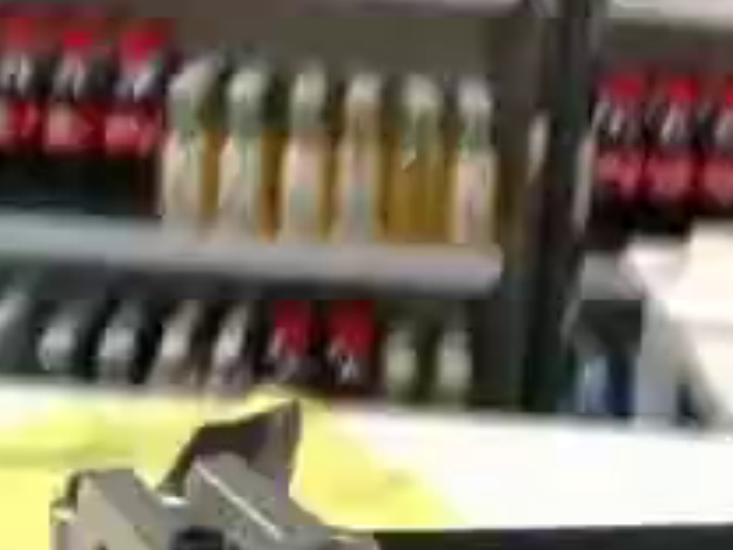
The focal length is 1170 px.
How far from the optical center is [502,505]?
52.8cm

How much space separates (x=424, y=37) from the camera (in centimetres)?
142.5

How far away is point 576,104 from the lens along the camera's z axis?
4.077 feet

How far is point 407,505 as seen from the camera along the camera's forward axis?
52.0 cm

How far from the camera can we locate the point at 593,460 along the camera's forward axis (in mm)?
571
